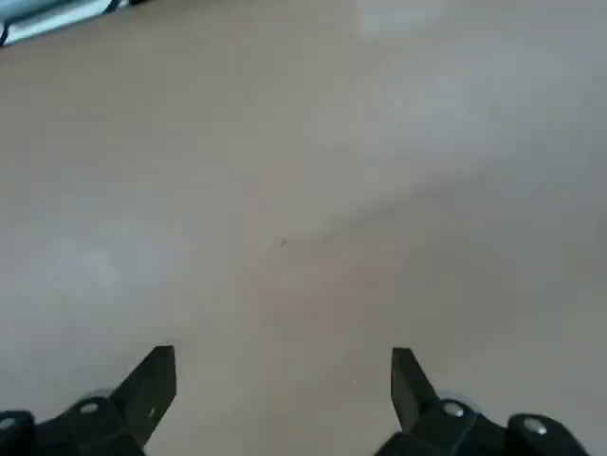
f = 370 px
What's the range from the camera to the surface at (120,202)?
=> It's 0.402 meters away.
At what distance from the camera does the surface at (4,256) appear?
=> Estimated at 0.392 meters.
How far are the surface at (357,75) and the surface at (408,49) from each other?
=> Around 0.069 meters, point to point.
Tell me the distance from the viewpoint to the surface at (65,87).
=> It's 0.386 meters away.
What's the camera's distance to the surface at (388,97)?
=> Depth: 0.429 meters.
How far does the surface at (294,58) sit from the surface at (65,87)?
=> It comes to 0.246 meters.
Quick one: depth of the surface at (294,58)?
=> 0.412 meters, roughly.
